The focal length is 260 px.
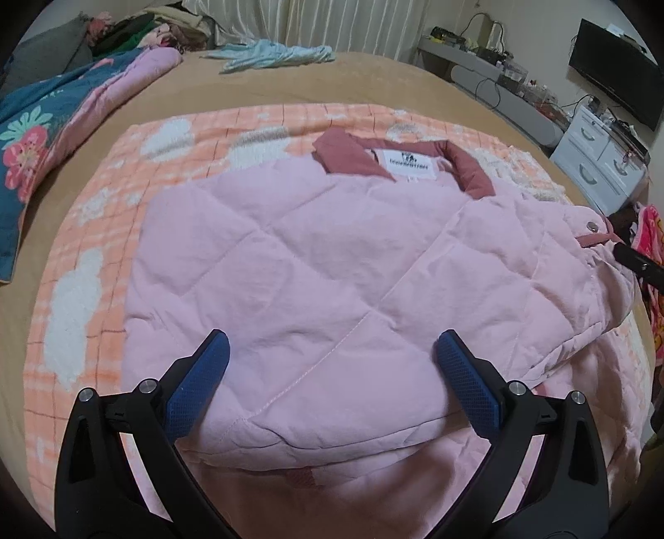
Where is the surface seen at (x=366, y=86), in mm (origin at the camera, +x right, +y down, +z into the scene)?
(95, -488, 577)

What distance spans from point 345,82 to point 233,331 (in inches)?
28.30

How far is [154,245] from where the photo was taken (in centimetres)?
12.8

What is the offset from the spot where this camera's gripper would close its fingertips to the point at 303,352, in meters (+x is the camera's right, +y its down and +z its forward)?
(-0.011, 0.002, -0.029)

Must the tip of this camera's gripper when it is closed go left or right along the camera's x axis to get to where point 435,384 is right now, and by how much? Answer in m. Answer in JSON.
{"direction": "right", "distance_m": 0.045}

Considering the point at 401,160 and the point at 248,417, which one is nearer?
the point at 248,417

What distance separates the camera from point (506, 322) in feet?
0.380

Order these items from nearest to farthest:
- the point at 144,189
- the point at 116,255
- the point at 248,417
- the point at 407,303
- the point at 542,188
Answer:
the point at 248,417 < the point at 407,303 < the point at 116,255 < the point at 144,189 < the point at 542,188

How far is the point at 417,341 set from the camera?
110mm

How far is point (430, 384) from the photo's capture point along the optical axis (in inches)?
3.75

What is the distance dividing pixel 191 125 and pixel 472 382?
1.554ft

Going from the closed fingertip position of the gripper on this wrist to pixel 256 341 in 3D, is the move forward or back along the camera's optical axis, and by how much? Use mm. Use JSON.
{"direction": "back", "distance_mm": 27}

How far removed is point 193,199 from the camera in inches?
5.92

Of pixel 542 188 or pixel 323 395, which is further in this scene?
pixel 542 188

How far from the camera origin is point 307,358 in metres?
0.100

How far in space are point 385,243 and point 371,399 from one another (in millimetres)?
83

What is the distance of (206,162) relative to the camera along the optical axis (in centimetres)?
28.0

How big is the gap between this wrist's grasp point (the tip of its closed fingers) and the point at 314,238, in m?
0.050

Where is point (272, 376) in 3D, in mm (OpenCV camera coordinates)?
(-24, 46, 95)

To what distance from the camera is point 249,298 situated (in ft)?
0.378

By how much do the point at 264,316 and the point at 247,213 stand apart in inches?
2.64

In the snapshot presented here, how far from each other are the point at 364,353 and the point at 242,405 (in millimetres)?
56

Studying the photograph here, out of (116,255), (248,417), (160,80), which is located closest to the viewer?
(248,417)

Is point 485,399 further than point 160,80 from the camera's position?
No

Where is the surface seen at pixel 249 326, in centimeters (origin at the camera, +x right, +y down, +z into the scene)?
(-3.7, 2.8, 10.8)

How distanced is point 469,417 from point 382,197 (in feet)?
0.458

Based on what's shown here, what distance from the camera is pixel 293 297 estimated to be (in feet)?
0.384
